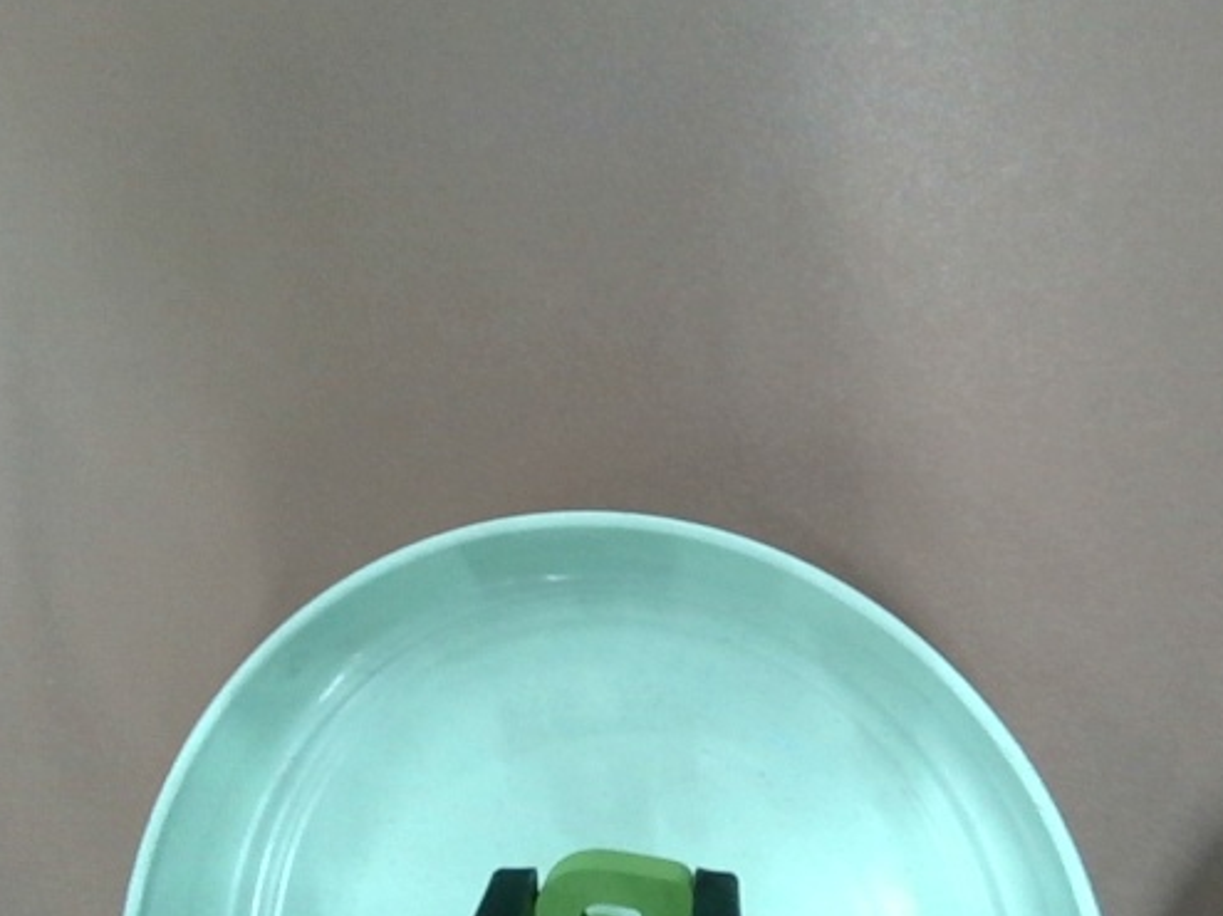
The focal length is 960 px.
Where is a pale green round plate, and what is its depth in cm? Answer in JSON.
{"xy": [535, 689], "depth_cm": 20.9}
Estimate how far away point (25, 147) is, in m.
0.251
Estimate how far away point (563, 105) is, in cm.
22.4
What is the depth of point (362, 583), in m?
0.194
